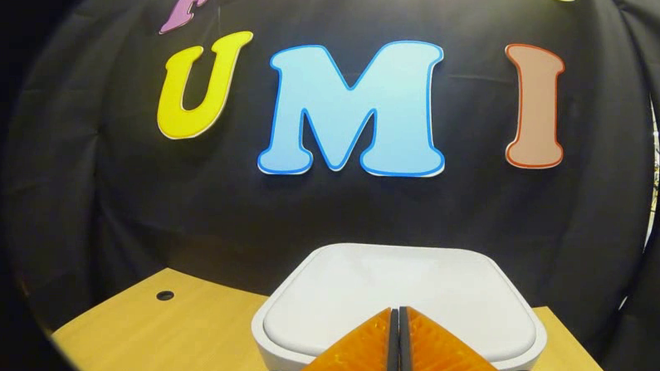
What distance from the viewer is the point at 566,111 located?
37.1cm

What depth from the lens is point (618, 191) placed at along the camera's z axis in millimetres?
323

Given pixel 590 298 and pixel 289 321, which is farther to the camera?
pixel 590 298

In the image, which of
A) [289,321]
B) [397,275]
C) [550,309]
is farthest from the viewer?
[550,309]

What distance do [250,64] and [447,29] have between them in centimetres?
43.2

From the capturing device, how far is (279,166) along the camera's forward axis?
1.679 ft

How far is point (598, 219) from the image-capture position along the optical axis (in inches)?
14.23

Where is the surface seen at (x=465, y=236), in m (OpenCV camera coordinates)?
(0.267, 0.116, 0.465)

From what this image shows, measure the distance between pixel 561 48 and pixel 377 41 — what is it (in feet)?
1.42

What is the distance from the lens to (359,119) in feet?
1.49

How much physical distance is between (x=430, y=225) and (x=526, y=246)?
249mm

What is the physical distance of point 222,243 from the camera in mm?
612

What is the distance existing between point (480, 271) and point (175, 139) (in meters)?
0.71

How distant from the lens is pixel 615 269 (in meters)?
0.32

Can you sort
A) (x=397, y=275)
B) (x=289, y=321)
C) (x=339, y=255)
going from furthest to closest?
(x=339, y=255)
(x=397, y=275)
(x=289, y=321)

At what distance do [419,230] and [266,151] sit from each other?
352 millimetres

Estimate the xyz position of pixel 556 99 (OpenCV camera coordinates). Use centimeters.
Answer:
(45.5, -22.2, 36.9)

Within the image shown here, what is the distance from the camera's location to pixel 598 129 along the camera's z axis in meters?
0.35

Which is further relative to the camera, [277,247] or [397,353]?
[277,247]

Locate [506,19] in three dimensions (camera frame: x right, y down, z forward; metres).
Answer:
(0.351, -0.436, 0.371)

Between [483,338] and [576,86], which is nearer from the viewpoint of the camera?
[483,338]

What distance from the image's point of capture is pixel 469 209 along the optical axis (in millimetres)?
451

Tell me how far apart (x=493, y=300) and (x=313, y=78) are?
1.626 ft
